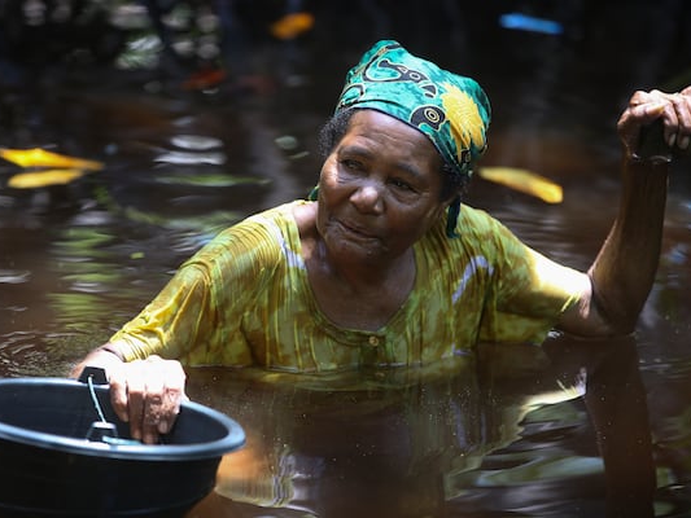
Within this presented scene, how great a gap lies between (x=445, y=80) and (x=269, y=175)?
13.7 ft

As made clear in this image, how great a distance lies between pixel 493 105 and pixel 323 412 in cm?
703

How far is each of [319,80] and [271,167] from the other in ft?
10.6

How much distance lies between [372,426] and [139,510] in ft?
6.35

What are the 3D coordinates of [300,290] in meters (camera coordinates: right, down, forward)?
(-0.12, 0.09, 6.60)

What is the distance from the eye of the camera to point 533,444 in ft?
20.8

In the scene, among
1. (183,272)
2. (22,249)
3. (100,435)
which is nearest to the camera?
(100,435)

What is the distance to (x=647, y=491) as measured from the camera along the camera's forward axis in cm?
586

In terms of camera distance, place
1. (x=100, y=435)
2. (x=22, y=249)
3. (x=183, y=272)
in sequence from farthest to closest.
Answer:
(x=22, y=249) > (x=183, y=272) > (x=100, y=435)

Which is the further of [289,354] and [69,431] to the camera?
[289,354]

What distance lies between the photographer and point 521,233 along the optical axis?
31.0 ft

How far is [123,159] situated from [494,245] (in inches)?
165

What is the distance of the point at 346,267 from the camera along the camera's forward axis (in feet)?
21.6

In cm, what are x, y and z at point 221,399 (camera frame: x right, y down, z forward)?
(-33, 38, 657)

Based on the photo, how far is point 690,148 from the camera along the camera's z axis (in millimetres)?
6333

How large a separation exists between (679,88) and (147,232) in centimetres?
540

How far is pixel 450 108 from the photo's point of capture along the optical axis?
6.36m

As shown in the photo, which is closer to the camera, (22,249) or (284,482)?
(284,482)

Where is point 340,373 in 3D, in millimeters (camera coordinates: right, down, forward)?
(-15, 321, 6845)

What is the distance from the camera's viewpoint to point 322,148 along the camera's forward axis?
6548 millimetres

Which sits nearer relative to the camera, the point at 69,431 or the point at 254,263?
the point at 69,431

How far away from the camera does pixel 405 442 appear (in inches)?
250

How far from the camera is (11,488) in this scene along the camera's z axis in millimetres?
4566
